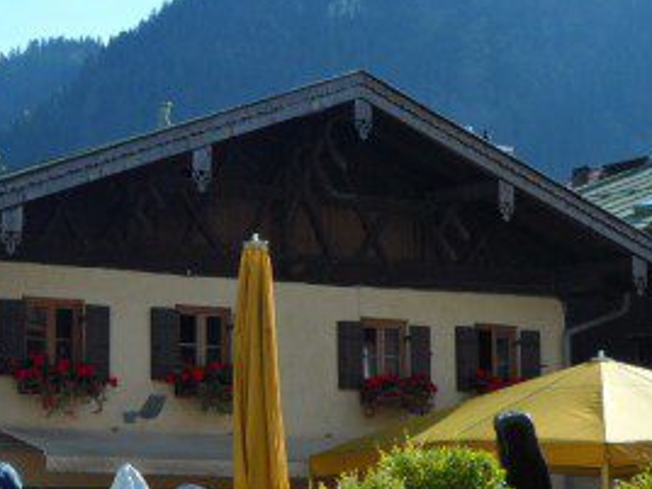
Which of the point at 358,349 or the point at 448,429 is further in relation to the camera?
the point at 358,349

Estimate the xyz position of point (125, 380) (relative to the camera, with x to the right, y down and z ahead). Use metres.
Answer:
(-2.30, 1.56, 23.52)

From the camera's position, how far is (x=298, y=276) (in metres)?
25.0

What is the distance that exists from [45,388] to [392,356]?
519cm

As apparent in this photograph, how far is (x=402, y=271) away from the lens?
85.0ft

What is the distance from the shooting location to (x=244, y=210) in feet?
81.5

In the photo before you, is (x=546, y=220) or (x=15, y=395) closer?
(x=15, y=395)

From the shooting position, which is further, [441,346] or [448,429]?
[441,346]

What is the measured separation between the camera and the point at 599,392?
18.3 m

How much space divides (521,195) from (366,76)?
2985 mm

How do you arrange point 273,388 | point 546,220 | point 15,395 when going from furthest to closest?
point 546,220 → point 15,395 → point 273,388

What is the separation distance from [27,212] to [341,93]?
12.9ft

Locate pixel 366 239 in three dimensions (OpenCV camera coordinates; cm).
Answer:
(50, -6, 2575)

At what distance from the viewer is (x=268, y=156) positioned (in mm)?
25121

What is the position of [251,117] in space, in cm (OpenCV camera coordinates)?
(-84, -144, 2339)

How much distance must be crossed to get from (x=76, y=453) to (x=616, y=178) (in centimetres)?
1870

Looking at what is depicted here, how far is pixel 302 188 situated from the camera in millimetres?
25161

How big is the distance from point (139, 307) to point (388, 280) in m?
3.59

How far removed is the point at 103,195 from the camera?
23729 mm

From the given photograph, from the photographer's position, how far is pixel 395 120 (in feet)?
81.9

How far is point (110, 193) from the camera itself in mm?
23780

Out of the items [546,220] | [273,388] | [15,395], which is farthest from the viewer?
[546,220]

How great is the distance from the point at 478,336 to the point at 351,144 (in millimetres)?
3001
